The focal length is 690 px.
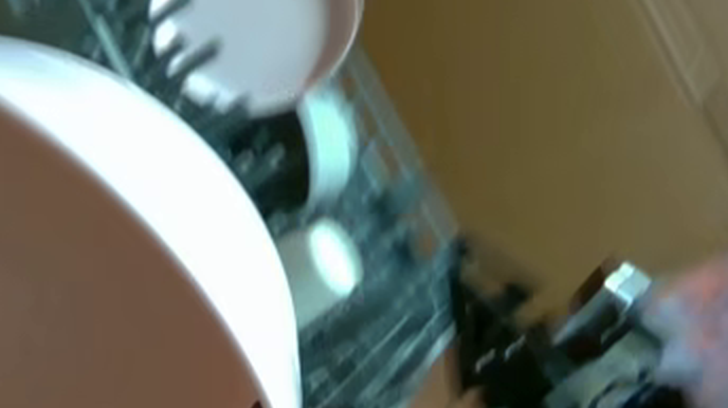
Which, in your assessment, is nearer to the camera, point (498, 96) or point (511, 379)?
point (511, 379)

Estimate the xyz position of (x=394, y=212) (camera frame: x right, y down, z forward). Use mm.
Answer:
(35, 10, 828)

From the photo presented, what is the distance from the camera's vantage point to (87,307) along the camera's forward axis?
12.8cm

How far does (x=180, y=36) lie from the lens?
1.937 feet

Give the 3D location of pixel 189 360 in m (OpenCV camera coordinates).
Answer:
(-0.033, 0.029, 0.126)

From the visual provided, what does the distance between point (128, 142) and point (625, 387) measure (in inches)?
18.46

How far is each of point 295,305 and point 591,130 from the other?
66.1 centimetres

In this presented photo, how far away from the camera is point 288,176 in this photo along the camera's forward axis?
23.66 inches

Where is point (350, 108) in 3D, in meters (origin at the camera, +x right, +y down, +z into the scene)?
(-0.018, -0.117, 0.845)

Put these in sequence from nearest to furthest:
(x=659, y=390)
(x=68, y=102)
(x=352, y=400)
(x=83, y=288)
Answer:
(x=68, y=102)
(x=83, y=288)
(x=659, y=390)
(x=352, y=400)

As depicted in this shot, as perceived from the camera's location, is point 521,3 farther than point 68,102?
Yes

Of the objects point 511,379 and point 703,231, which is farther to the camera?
point 703,231

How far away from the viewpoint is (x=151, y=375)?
0.13 metres

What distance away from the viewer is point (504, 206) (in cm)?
106.0

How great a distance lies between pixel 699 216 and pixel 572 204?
0.16 m

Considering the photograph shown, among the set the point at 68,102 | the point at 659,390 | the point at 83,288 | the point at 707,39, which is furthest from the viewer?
the point at 707,39

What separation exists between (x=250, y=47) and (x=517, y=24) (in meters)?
0.53

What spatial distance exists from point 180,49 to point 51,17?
0.18 meters

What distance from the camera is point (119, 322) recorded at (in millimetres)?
128

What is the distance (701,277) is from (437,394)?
0.43m

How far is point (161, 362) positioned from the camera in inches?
5.05

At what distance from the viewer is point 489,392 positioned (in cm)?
46.5

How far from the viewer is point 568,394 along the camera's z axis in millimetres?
481
